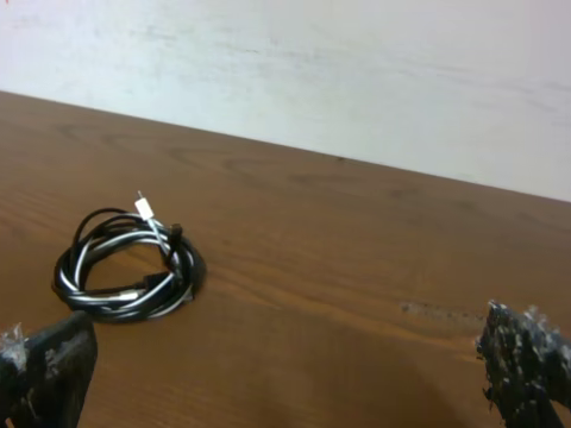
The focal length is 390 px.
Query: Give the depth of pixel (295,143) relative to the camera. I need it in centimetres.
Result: That's 62.6 cm.
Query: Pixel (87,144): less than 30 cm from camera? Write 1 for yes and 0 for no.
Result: 0
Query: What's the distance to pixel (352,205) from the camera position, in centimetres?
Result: I'd estimate 49.0 cm.
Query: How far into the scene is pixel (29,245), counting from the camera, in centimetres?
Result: Maybe 36.7 cm.
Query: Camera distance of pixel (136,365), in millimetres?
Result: It's 271 mm away.
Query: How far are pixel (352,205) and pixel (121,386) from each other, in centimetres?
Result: 33.0 cm or so.
